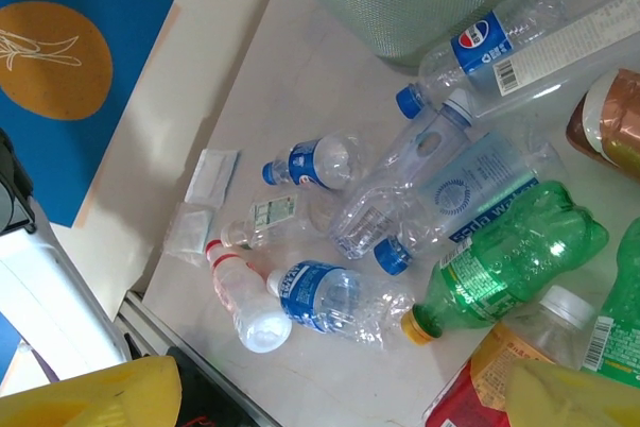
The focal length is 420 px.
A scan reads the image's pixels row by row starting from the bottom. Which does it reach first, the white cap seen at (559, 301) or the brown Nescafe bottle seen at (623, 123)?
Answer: the white cap
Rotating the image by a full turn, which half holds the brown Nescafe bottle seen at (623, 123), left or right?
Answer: right
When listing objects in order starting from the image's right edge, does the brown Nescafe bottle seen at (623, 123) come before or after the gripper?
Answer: before
